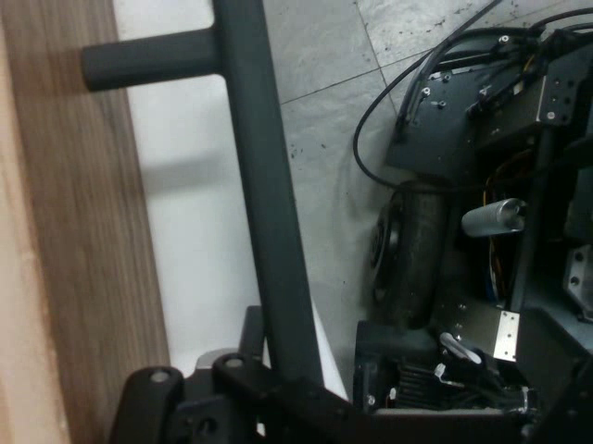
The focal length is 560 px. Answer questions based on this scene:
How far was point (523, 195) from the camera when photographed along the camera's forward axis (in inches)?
22.21

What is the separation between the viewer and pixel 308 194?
0.79 meters

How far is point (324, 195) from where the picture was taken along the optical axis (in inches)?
31.00

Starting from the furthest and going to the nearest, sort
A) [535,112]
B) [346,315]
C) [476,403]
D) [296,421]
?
1. [346,315]
2. [476,403]
3. [535,112]
4. [296,421]

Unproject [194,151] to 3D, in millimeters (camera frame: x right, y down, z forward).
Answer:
(-44, -30, 239)

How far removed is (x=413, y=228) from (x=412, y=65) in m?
0.27

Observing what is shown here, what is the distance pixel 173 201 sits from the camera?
23.7 cm

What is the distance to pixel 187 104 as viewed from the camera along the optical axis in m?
0.24

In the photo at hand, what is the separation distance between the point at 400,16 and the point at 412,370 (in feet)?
1.60

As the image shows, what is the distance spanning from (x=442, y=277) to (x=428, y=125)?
17.9 cm

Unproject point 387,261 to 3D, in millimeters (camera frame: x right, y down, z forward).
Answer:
(109, 48, 672)

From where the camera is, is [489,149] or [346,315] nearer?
[489,149]

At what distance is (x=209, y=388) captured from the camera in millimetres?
128

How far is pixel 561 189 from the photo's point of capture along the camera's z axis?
1.651 feet

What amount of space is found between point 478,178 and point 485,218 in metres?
0.10

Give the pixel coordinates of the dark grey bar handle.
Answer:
(263, 194)

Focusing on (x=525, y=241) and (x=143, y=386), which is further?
(x=525, y=241)

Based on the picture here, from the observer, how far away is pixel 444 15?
800mm
